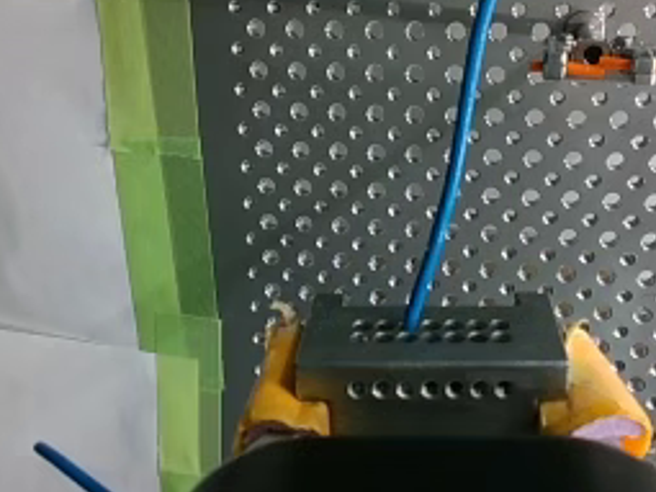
[request] Between the surface at x=598, y=253 and the surface at x=91, y=99, what's the distance? Answer in centimetres. Round it. Say it as you would aloud.
[reply] twenty-eight centimetres
[request] How far does the camera sit from the surface at x=122, y=27? Answer in centimetres. Round it. Say it as you would aloud.
[reply] forty-one centimetres
[request] Depth estimate for the surface at x=258, y=24, please. Answer in centimetres. Round it. Say it as you would aloud.
[reply] thirty-nine centimetres
[request] How far is the surface at x=577, y=1 from me, looking through this camera? Answer in centimetres. Round it. Say it as you would aloud.
[reply] thirty-five centimetres
[request] I'd like the distance from the camera to the surface at x=240, y=50. Answer in centimetres. Round it. Say it as you would aloud.
[reply] forty centimetres
[request] Where along the depth axis is the surface at x=598, y=253, counting from the camera? Answer in centimetres. Round it. Say it as you would aloud.
[reply] thirty-eight centimetres
[request] Give me the depth of the surface at x=52, y=212. Answer in centimetres. Round it. Say it as you would aloud.
[reply] forty-six centimetres
[request] Tell me how far it is between the surface at x=577, y=1 and the surface at x=52, y=212. Answer in centimetres. Round it. Say it as you would aloud.
[reply] thirty-one centimetres
